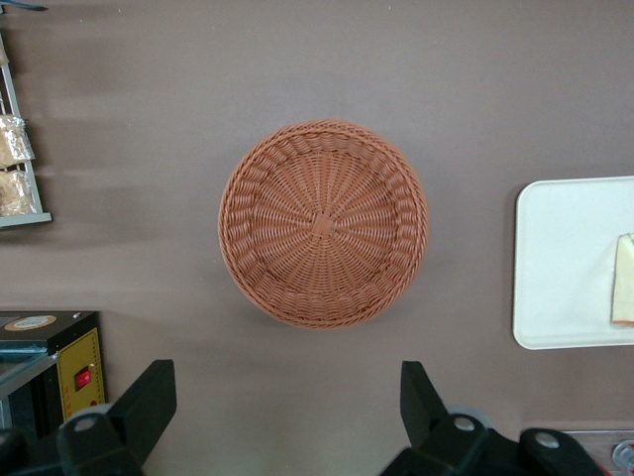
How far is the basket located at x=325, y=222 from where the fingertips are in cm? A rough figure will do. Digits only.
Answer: 42
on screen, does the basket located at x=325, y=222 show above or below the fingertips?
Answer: above
